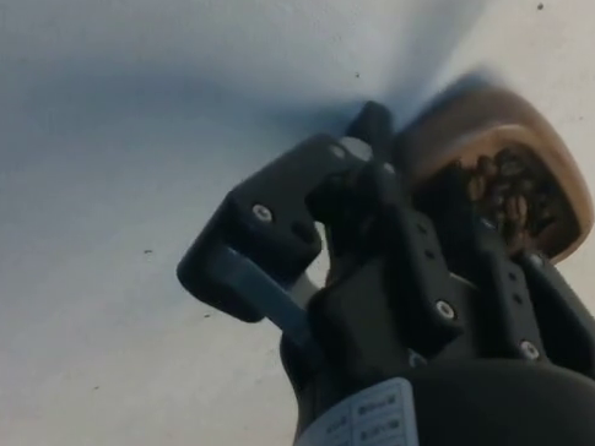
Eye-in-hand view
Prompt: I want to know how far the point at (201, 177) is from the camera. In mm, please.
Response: 260 mm

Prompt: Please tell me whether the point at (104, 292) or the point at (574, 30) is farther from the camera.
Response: The point at (104, 292)

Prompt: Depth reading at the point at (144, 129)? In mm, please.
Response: 243 mm

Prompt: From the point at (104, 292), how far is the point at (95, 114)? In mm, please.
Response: 84 mm

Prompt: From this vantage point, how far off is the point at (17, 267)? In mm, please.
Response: 277 mm

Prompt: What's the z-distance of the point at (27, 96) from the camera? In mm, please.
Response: 229 mm

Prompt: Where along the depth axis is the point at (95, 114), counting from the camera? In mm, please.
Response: 237 mm

